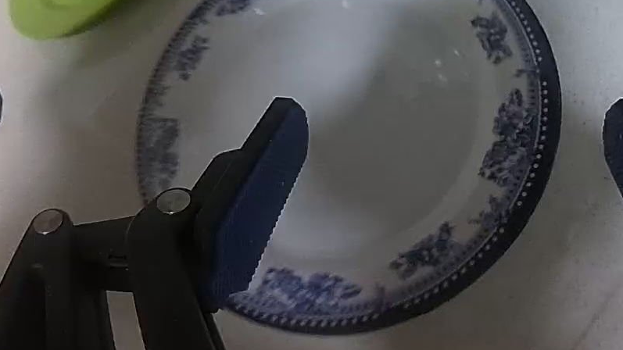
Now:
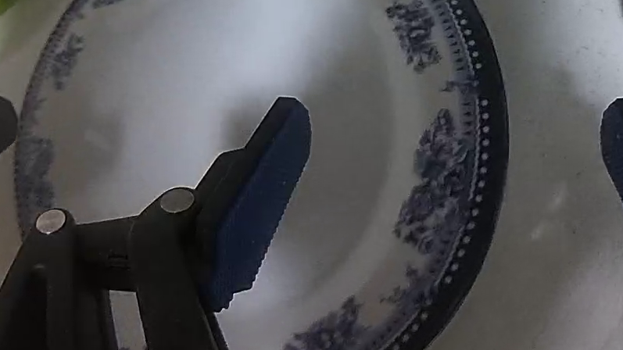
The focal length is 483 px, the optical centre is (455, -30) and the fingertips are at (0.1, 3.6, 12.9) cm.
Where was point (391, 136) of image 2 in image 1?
[476, 108]
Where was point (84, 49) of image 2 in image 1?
[209, 48]
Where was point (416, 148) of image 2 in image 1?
[495, 116]
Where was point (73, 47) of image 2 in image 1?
[199, 46]
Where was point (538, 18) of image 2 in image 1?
[581, 30]
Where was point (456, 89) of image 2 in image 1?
[524, 74]
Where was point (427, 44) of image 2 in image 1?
[502, 45]
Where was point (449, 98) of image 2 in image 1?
[519, 81]
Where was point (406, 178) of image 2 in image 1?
[487, 137]
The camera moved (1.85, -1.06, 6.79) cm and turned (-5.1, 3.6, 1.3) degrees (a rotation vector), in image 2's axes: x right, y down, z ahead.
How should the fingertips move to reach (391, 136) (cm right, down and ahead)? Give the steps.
Match in image 1: (476, 108)
Lens distortion: small
With the camera's turn undone = (476, 108) rotated by (5.1, -3.6, -1.3) degrees = (448, 62)
Shift in y = 62 − 136 = -74 px
Pixels from centre = 62 − (-30) = 92 px
Depth = (focal length × move down − pixels from centre × move ahead) ÷ shift = (483 × (-1.06) − 92 × 6.79) ÷ (-74) = (-511.98 − 624.68) ÷ (-74) = -1136.66 ÷ (-74) = 15.4 cm
Right of the camera ≈ -2.1 cm
Down from the camera ≈ 5.5 cm
From the fingertips = (right, down, depth) − fingertips = (-2.1, 5.5, 15.4) − (0.1, 3.6, 12.9) = (-2.2, 1.9, 2.5) cm
Between the fingers? no
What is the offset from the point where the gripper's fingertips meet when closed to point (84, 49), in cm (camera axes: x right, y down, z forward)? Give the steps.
Match in image 1: (209, 48)
Lens distortion: too large to triangulate
Depth by eye ≈ 17.4 cm
Right of the camera ≈ -17.3 cm
Down from the camera ≈ 3.7 cm
From the fingertips = (right, down, depth) − fingertips = (-17.3, 3.7, 17.4) − (0.1, 3.6, 12.9) = (-17.4, 0.1, 4.5) cm
Between the fingers? no
